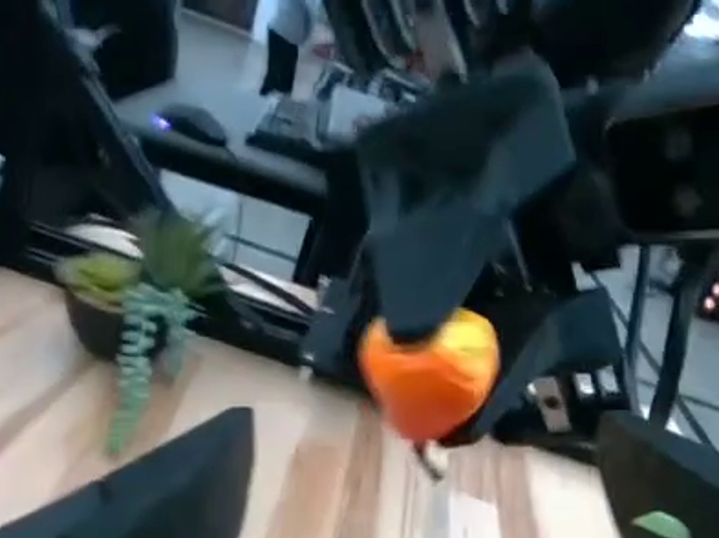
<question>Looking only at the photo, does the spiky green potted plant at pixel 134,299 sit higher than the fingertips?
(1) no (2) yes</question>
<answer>(2)</answer>
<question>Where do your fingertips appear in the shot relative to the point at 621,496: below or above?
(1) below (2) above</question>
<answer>(2)</answer>
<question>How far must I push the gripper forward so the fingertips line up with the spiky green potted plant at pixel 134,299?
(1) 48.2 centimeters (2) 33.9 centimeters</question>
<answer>(2)</answer>
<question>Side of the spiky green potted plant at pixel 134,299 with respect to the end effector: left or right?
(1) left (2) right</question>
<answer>(1)</answer>
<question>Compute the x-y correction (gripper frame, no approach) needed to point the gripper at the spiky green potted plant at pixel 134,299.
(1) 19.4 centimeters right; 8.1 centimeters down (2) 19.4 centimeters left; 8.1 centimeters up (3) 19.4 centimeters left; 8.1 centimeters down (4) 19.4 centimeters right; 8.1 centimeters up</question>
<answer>(3)</answer>
